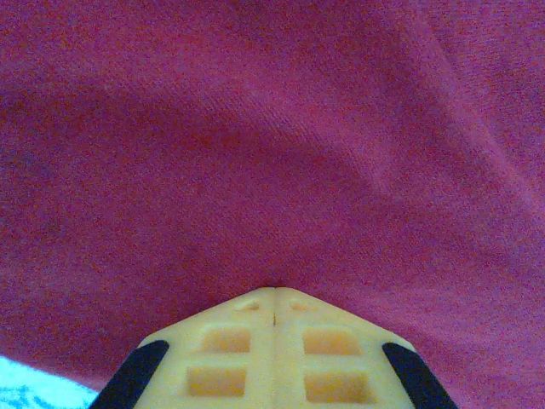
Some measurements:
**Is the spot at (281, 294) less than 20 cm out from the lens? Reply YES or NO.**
YES

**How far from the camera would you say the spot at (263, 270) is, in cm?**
roughly 8.6 cm

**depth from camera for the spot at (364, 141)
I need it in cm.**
roughly 7.7 cm

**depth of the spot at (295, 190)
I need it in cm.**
roughly 8.2 cm

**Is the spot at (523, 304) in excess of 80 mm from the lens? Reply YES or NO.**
YES

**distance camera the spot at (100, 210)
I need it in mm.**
roughly 77 mm

